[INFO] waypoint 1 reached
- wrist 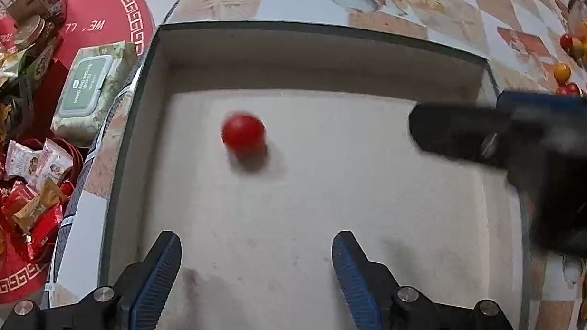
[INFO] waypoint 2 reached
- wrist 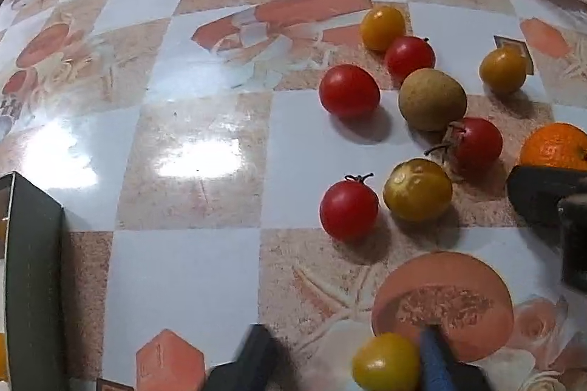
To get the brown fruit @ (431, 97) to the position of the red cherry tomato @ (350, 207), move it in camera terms 3.0 centimetres to the left, 4.2 centimetres down and 0.8 centimetres back.
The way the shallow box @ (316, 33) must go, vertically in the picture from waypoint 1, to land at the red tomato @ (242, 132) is down.
